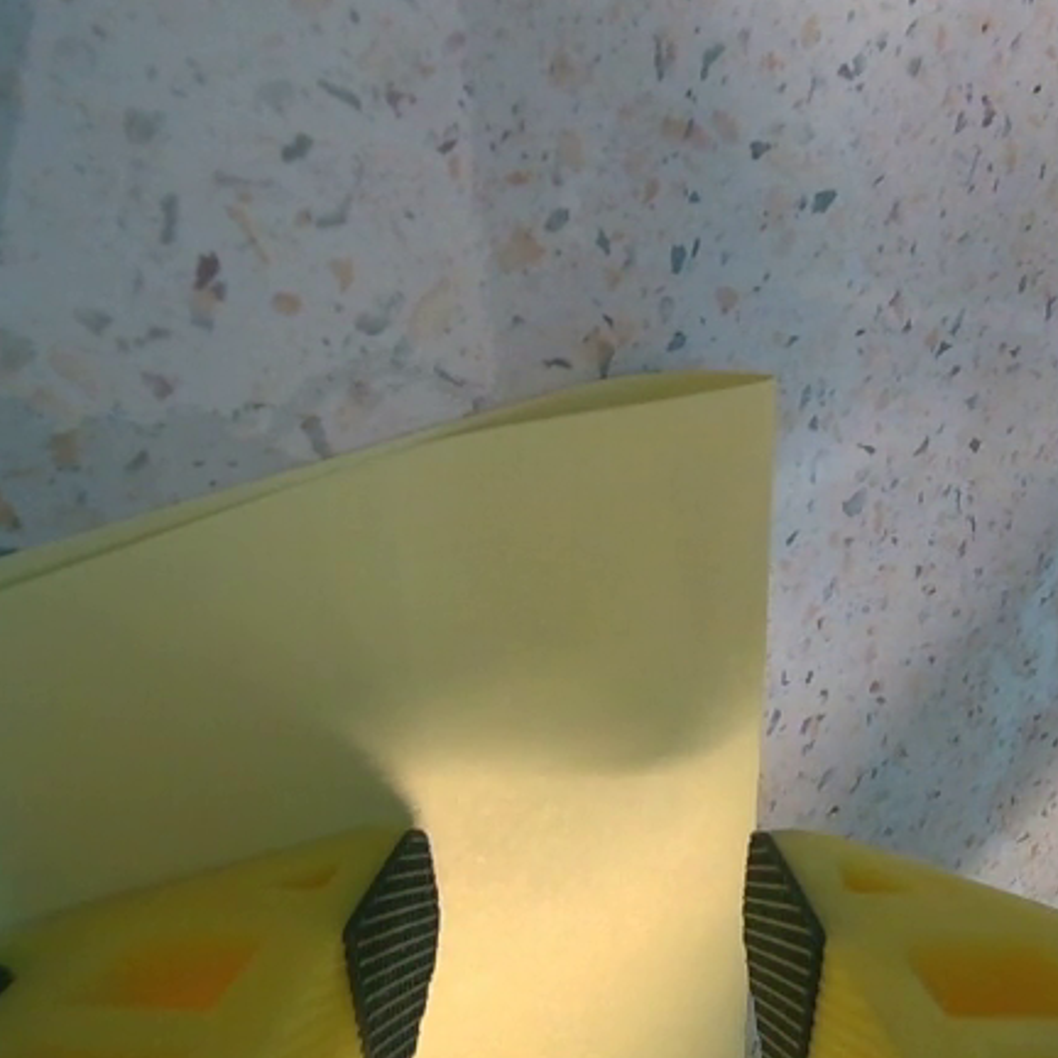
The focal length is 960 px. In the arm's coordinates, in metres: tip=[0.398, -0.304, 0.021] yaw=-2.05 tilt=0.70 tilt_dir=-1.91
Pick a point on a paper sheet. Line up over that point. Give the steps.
Paper sheet: pixel (481, 633)
Going straight down, the gripper lands at: (526, 821)
Offset right in the picture ≈ -0.004 m
Offset up in the picture ≈ 0.024 m
Picture right, in the arm's axes = (cos(yaw), sin(yaw)) = (cos(-2.05), sin(-2.05)) = (-0.461, -0.887)
Picture up, in the arm's axes = (-sin(yaw), cos(yaw)) = (0.887, -0.461)
Move = offset right × picture right + offset up × picture up = -0.004 × (-0.461, -0.887) + 0.024 × (0.887, -0.461) = (0.023, -0.008) m
Target = tip + move = (0.398, -0.304) + (0.023, -0.008) = (0.421, -0.312) m
Length of the move = √(0.023² + (-0.008)²) = 0.024 m
Lined up to begin with (within 0.02 m)? 0.024 ≥ 0.02, so no
